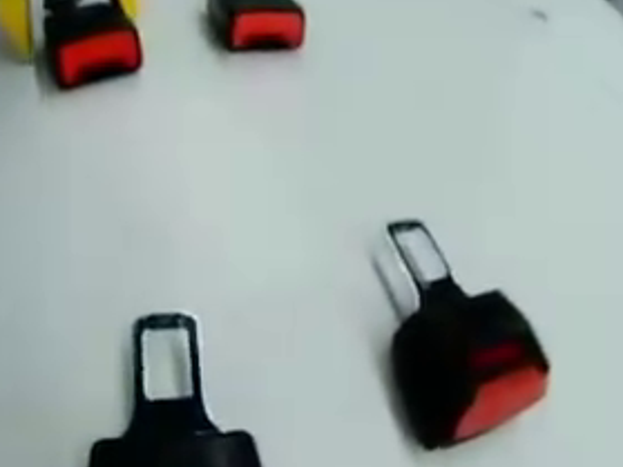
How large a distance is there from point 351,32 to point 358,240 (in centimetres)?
20.0

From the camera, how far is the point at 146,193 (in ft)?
0.636

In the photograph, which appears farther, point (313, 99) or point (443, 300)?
point (313, 99)

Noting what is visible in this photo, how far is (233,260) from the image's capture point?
18.2 cm

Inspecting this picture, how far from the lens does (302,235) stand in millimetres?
198

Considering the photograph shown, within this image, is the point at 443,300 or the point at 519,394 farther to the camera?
the point at 443,300

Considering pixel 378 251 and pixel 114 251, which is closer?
pixel 114 251

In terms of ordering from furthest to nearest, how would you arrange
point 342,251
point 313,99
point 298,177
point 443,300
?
point 313,99 → point 298,177 → point 342,251 → point 443,300

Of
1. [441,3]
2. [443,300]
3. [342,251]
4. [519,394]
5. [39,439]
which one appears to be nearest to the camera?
[39,439]

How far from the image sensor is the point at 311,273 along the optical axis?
0.187 m

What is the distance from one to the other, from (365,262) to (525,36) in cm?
41.1

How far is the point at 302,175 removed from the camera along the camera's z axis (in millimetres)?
221

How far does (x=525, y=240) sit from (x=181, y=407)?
193 millimetres

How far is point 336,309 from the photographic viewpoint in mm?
179

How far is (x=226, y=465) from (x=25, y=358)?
0.275 ft

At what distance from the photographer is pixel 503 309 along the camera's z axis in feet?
0.525

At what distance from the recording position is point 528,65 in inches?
15.50

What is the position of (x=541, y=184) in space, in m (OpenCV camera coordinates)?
(0.147, -0.035, 0.272)

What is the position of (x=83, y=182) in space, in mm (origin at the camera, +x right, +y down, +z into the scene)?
(-98, -25, 191)

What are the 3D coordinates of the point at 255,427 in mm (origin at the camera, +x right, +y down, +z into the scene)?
(-16, 63, 144)

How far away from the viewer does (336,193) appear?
219mm

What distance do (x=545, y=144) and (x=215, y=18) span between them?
238mm

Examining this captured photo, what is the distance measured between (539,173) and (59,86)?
29.1 centimetres
